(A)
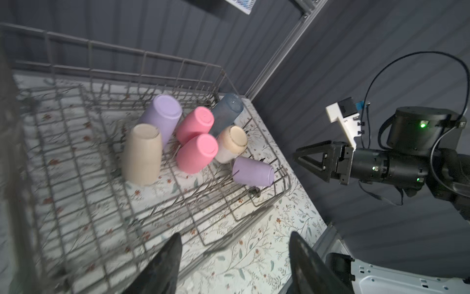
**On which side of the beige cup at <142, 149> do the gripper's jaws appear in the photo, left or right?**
right

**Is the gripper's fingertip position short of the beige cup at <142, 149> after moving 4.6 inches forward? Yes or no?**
Yes.

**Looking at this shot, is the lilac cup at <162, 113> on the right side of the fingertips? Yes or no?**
No.

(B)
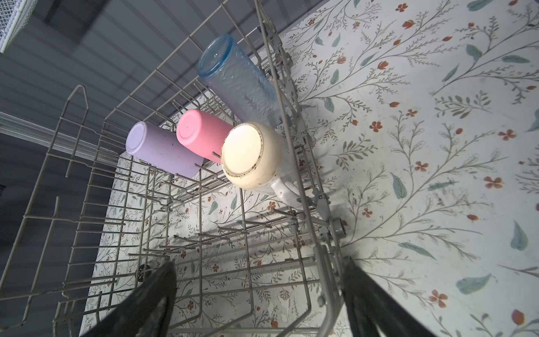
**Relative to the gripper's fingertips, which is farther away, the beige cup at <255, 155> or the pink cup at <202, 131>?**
pink cup

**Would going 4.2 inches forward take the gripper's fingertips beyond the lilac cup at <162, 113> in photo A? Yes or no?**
No.

